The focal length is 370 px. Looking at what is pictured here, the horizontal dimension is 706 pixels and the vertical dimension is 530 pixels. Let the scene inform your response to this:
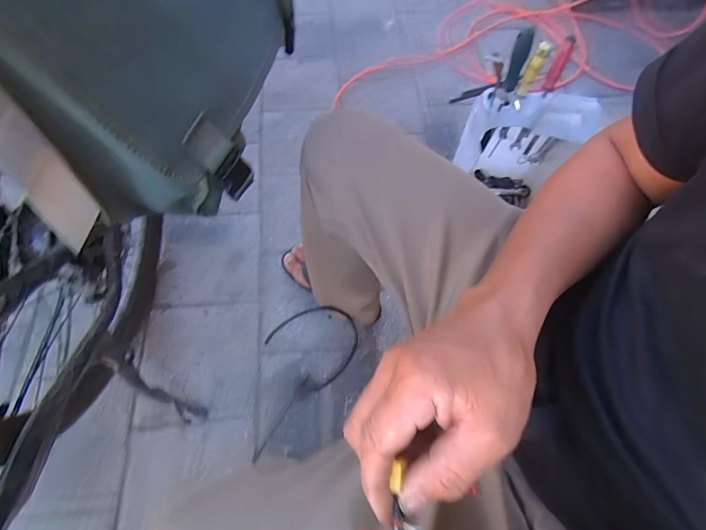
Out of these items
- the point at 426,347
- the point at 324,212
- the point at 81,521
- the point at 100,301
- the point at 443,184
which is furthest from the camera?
the point at 81,521

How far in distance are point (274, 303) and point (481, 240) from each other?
55.1cm

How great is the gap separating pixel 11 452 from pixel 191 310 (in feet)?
1.308

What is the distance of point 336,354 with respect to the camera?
80.2 centimetres

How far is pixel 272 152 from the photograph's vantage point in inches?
42.27

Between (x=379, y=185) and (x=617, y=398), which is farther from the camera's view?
(x=379, y=185)

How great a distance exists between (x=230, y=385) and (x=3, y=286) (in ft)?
1.488

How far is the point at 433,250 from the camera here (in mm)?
429

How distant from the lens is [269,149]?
1082mm

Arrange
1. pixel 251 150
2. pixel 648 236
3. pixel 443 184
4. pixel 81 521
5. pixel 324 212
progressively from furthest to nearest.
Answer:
pixel 251 150, pixel 81 521, pixel 324 212, pixel 443 184, pixel 648 236

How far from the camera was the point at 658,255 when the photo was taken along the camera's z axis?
0.242m

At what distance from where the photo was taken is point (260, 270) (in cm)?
88.7

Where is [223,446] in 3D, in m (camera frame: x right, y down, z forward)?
(-0.253, 0.355, 0.730)

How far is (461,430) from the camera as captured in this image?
210mm

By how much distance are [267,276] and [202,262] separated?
0.559ft

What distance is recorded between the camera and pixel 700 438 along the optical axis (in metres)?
0.205

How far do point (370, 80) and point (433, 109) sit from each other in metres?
0.233

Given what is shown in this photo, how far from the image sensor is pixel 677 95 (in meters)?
0.264

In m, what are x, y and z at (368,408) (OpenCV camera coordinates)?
(0.009, 0.087, 0.227)

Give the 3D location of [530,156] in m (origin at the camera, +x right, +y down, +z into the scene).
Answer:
(0.453, -0.278, 0.953)

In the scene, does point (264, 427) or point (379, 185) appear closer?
point (379, 185)

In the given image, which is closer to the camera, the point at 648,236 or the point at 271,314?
the point at 648,236

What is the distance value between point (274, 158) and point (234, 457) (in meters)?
0.758
